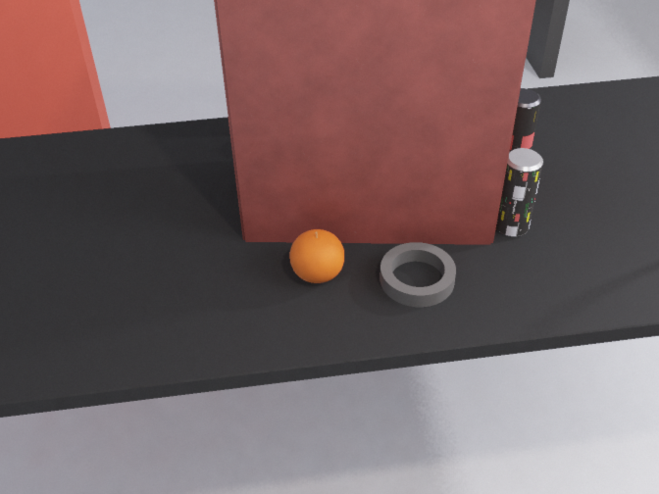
**Question:** Out of the surface at [360, 160] and the surface at [549, 378], which is closer in? Tell me briefly.
**Answer:** The surface at [360, 160] is closer.

**Question:** Does the surface at [617, 470] appear closer to the camera than the surface at [265, 206] in this picture? Return a boolean.
**Answer:** false

**Question:** The can near [519, 191] closer than 60 cm to the lens? Return a boolean.
**Answer:** false

**Question:** Let me know the depth of the surface at [627, 333]. Roughly is fine. Tell me briefly.
**Answer:** Depth: 108 cm.

**Question:** How far off is the surface at [442, 137] from whoever took this picture? Roughly is fine. Tell me briefly.
**Answer:** The depth is 106 cm.

**Question:** Looking at this photo, what's the depth of the surface at [442, 109]? Roughly is fine. Tell me briefly.
**Answer:** I'd estimate 103 cm.

